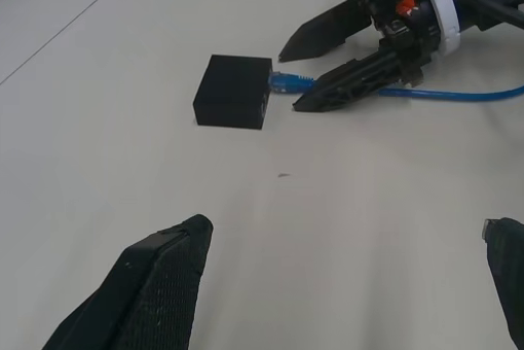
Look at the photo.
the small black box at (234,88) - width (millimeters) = 45
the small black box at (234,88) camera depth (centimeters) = 26
